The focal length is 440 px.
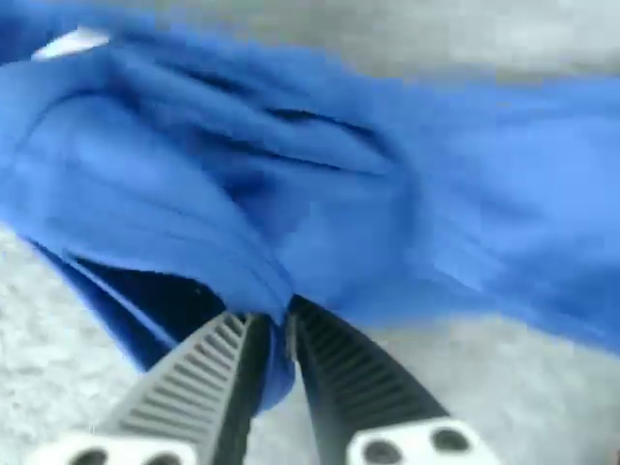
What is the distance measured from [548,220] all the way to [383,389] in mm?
134

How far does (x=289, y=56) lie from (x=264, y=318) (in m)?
0.101

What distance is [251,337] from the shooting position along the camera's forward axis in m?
0.112

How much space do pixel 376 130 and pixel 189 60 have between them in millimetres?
75

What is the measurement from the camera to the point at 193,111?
166mm

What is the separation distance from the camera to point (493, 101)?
169 millimetres

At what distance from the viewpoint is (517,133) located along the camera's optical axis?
0.571 feet

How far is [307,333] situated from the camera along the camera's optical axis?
0.377 feet

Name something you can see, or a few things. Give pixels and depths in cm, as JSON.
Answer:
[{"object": "blue shirt", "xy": [320, 184], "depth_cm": 17.9}]

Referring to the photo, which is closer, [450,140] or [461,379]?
[450,140]

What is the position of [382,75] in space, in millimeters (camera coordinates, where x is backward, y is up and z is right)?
(-170, 62, 29)

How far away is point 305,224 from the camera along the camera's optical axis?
0.184m

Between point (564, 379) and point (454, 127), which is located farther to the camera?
point (564, 379)

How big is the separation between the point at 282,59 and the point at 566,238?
5.51 inches

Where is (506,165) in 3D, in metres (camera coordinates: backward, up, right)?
(-0.179, 0.028, 0.081)

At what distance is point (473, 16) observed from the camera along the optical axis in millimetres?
162

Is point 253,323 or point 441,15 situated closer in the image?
point 253,323

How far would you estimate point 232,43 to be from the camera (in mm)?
164
